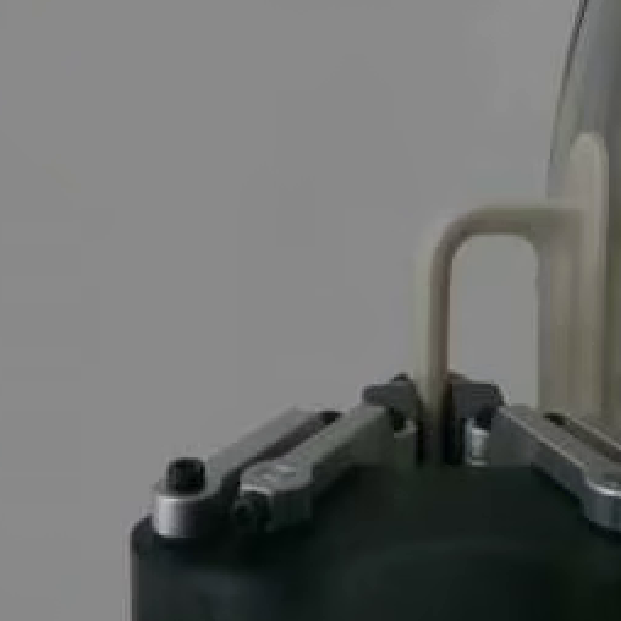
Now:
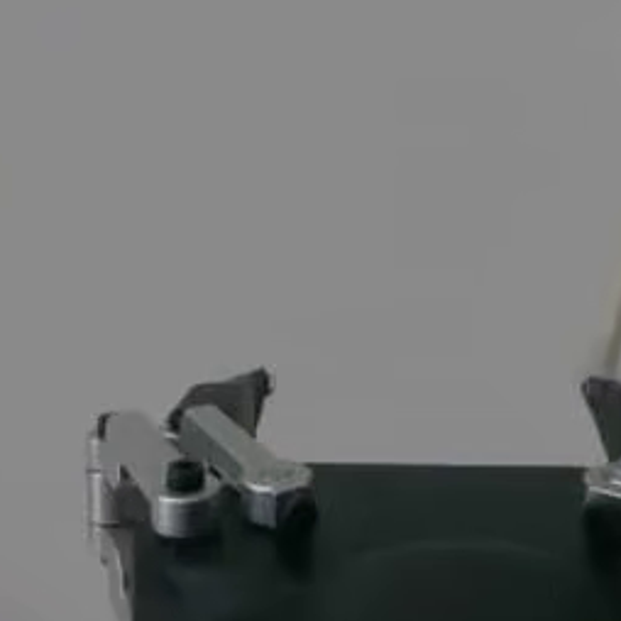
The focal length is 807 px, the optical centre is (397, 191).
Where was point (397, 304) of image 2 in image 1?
[319, 380]
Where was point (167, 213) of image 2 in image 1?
[36, 386]
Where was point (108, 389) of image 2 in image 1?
[51, 599]
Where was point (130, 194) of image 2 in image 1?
out of view
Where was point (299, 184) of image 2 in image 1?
[164, 297]
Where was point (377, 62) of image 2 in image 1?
[194, 131]
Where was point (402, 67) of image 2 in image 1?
[222, 126]
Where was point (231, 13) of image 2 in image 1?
[16, 143]
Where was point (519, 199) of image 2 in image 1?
[404, 215]
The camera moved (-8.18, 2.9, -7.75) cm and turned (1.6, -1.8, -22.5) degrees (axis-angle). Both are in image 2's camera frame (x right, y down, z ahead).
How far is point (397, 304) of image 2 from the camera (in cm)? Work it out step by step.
Same point in image 1: (319, 380)
Lens distortion: small
Corrected for the turn = (319, 380) rotated by (-1.6, 1.8, 22.5) degrees = (273, 363)
Shift in x = 273 - 397 = -124 px
Pixels from centre = 273 - 397 = -124 px
Depth = (focal length * move right - pixels from centre * move ahead) / shift = (807 * (-8.18) - (-124) * (-7.75)) / (-124) = (-6601.26 - 961) / (-124) = -7562.26 / (-124) = 61.0 cm
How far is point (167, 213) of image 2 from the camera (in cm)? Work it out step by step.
Same point in image 1: (36, 386)
Lens distortion: small
Corrected for the turn = (36, 386) rotated by (-1.6, 1.8, 22.5) degrees = (13, 259)
Shift in x = 13 - 167 = -154 px
Pixels from centre = 13 - 397 = -384 px
Depth = (focal length * move right - pixels from centre * move ahead) / shift = (807 * (-8.18) - (-384) * (-7.75)) / (-154) = (-6601.26 - 2976) / (-154) = -9577.26 / (-154) = 62.2 cm
